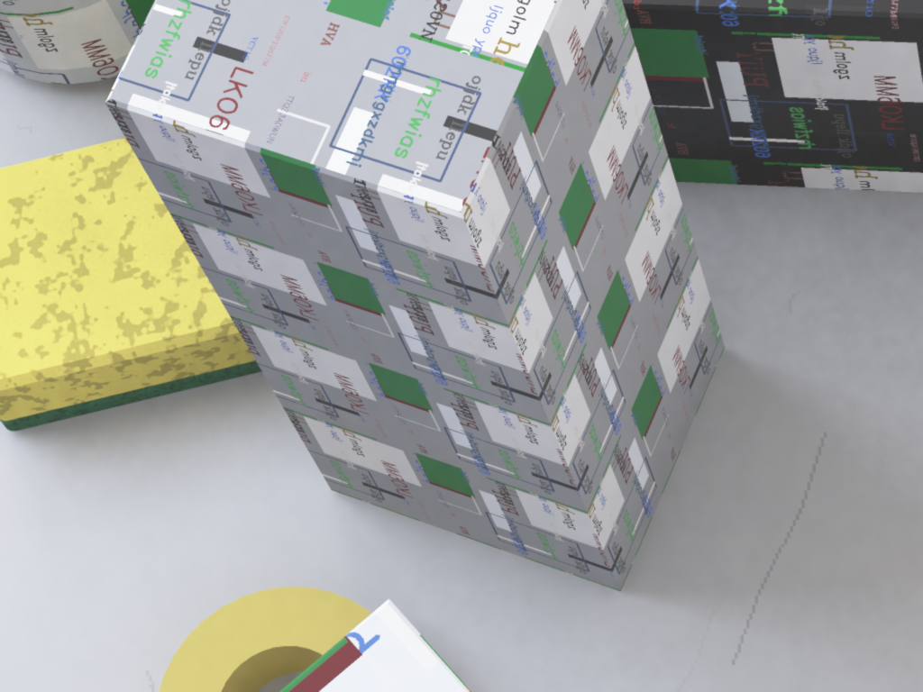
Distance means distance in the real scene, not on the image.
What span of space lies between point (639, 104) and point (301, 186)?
0.093m

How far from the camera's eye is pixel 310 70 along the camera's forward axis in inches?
29.18

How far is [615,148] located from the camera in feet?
2.624

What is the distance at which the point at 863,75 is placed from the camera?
2.907 ft

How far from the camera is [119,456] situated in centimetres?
95.2

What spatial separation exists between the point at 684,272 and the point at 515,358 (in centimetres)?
10.2

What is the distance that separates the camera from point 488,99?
0.732 meters

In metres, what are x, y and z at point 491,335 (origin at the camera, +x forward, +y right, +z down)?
(0.780, 0.006, -0.002)

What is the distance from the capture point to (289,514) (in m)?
0.938

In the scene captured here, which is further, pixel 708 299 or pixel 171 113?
pixel 708 299

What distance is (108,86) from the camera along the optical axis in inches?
39.07

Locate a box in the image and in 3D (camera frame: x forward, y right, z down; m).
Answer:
(442,251), at (0.746, -0.004, -0.018)

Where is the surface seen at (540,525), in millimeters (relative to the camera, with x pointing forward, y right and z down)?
(892, 18, 41)

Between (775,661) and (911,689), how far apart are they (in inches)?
1.26

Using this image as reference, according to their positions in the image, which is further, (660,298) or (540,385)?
(660,298)

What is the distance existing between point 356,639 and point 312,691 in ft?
0.039

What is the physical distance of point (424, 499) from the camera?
911mm
